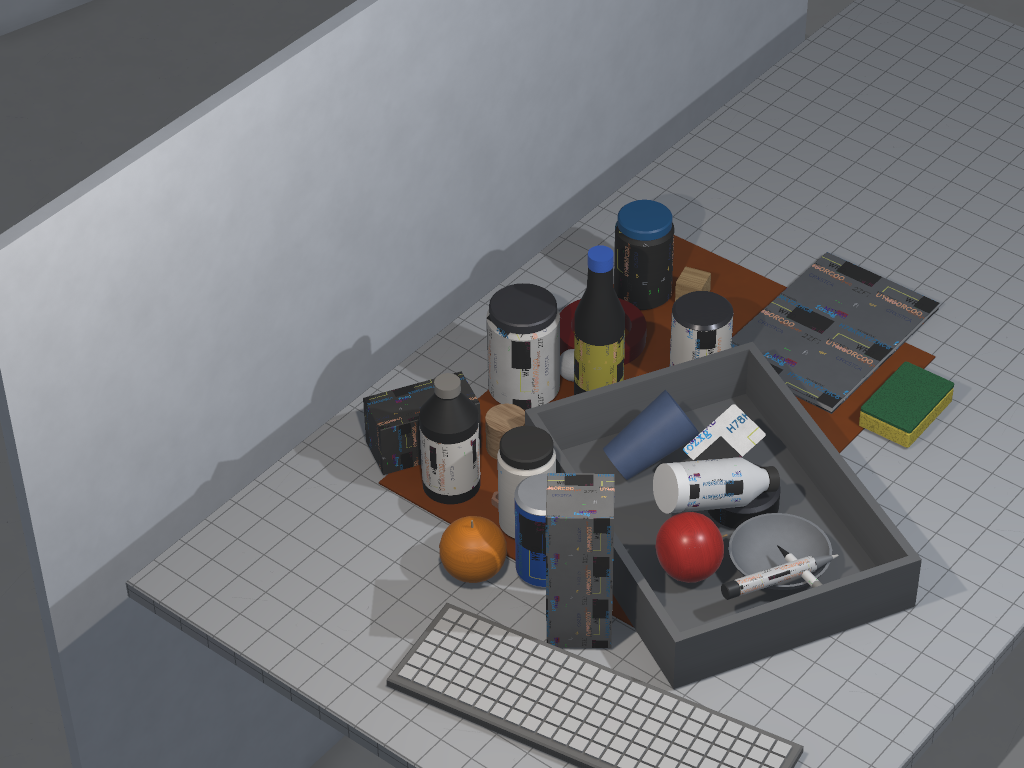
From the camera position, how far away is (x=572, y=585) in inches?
103.01

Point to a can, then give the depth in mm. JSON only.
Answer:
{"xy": [700, 326], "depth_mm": 2917}

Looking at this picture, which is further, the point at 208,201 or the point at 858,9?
the point at 858,9

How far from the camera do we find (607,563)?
2592 millimetres

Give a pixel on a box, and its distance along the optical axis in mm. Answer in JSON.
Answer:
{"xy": [579, 559], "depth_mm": 2590}

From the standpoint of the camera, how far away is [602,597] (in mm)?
2627

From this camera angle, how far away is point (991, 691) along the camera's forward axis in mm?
3688

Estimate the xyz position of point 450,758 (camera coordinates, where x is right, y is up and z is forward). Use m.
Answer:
(-0.065, -0.395, 2.573)

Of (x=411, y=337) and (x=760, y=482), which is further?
(x=411, y=337)

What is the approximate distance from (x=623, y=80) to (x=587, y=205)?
19.3cm

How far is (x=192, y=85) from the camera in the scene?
193.18 inches

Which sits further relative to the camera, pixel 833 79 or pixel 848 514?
pixel 833 79

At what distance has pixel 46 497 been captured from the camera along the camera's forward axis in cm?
282.5

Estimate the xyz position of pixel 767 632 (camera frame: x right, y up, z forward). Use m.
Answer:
(0.277, -0.269, 2.642)

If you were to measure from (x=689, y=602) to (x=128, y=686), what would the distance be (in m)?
0.808

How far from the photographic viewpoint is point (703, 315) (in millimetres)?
2931

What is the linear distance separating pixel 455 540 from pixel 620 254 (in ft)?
1.704

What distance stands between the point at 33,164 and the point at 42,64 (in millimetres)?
342

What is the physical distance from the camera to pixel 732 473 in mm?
2740
